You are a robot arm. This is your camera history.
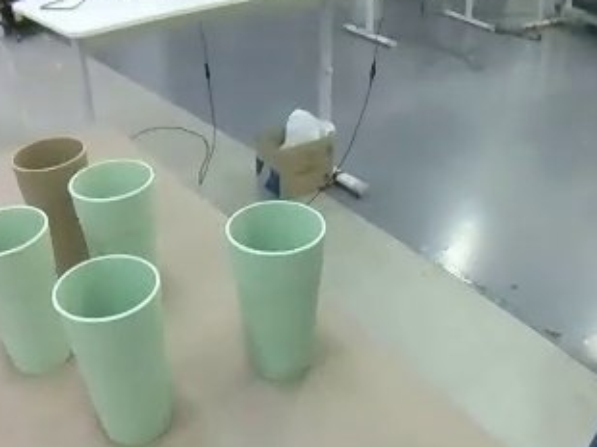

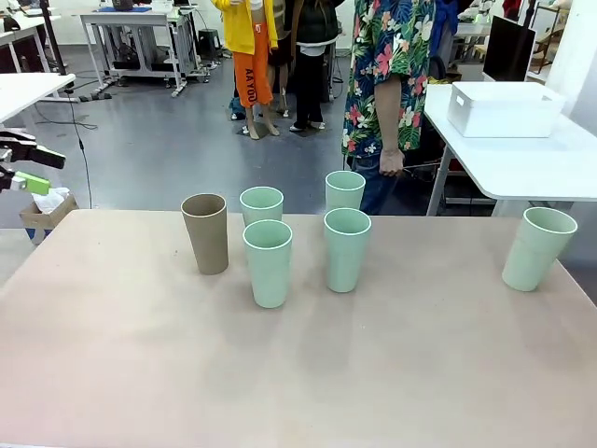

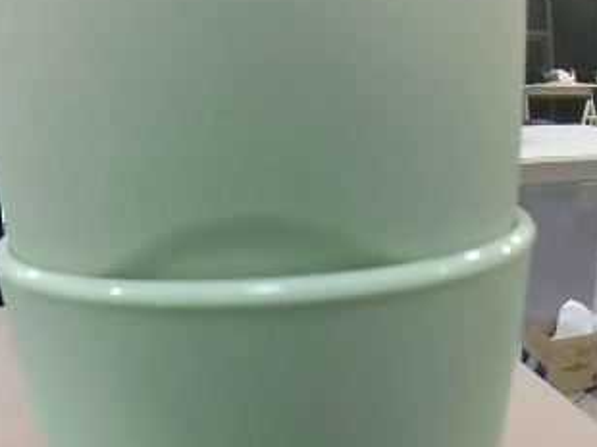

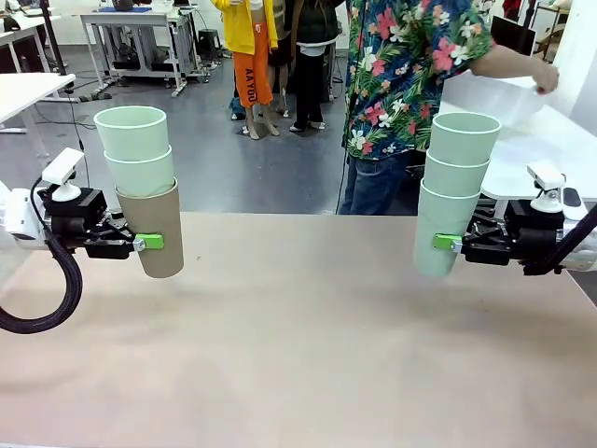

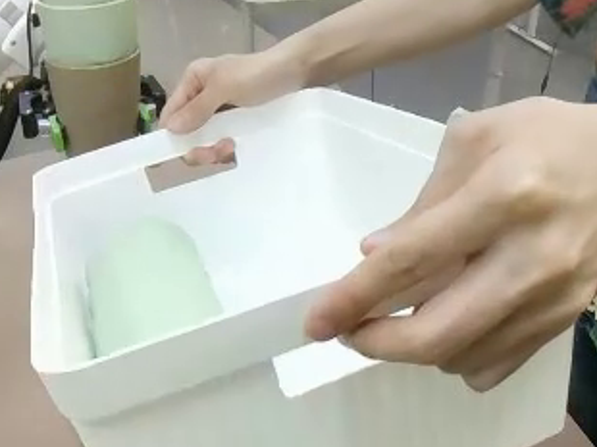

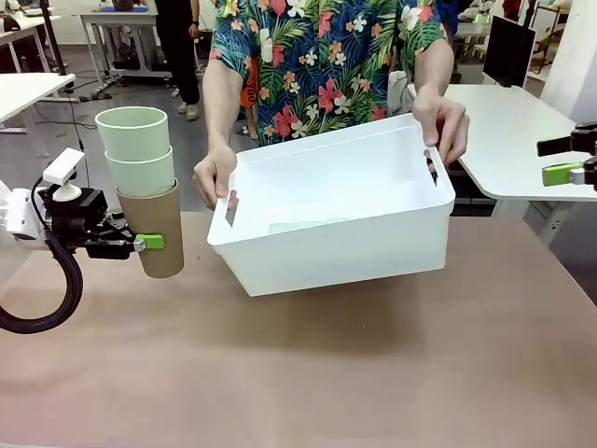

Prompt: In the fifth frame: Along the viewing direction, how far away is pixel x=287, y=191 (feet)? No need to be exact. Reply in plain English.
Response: Roughly 2 feet.

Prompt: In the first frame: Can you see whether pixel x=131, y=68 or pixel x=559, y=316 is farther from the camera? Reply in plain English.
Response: Pixel x=131, y=68 is more distant.

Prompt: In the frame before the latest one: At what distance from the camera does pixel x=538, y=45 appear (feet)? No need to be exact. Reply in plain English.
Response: I'd say 14 feet.

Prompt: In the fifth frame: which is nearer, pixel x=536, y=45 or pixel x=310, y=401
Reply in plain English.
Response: Pixel x=310, y=401 is closest.

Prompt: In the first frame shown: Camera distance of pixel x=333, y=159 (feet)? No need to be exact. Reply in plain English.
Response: It's 9 feet away.

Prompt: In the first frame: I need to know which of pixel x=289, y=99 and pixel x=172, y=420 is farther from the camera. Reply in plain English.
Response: That's pixel x=289, y=99.

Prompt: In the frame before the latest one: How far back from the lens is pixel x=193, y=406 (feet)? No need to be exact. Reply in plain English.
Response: 1 foot, roughly.

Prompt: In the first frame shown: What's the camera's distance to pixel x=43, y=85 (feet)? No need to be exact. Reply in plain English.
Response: It's roughly 13 feet from the lens.

